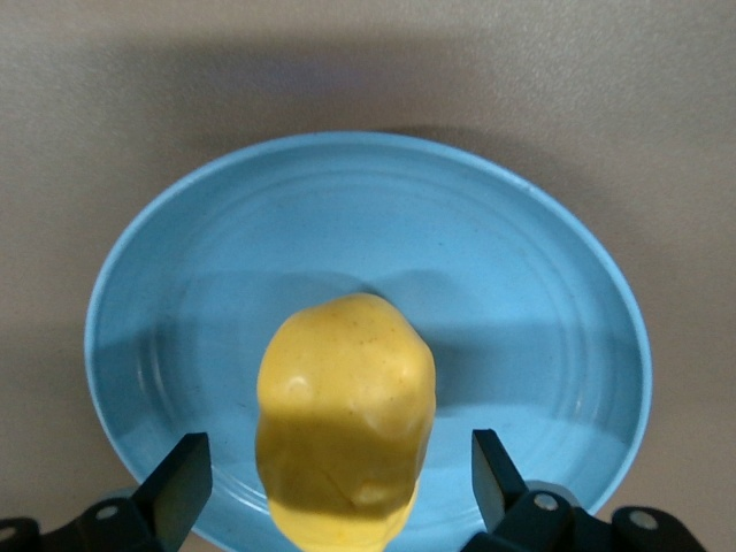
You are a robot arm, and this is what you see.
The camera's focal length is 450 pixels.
* **pre-approach TCP alignment for the light-blue plate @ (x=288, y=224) (inches):** left: 1 / up: 3
* **lens-to-light-blue plate distance (inches):** 6
